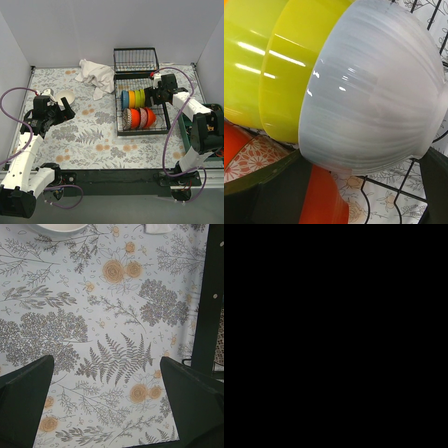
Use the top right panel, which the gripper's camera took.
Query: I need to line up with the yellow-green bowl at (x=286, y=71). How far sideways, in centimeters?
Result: 3.8 to the left
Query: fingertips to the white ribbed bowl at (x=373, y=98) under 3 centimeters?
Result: No
